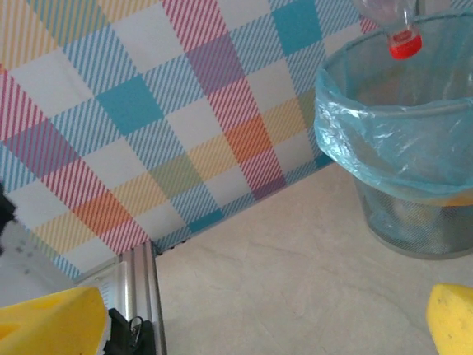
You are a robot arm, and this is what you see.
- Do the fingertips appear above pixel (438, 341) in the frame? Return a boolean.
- True.
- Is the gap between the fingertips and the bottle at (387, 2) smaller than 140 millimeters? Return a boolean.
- False
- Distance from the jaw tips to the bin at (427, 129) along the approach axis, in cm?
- Looks like 24.2 centimeters.
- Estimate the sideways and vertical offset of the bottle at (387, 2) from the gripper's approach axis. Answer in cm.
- You'd move 12.7 centimeters right and 9.1 centimeters up.
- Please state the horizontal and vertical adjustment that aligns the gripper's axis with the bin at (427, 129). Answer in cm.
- Go 16.4 centimeters right and 2.3 centimeters down.
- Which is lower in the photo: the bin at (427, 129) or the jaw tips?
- In the photo, the jaw tips appear lower than the bin at (427, 129).
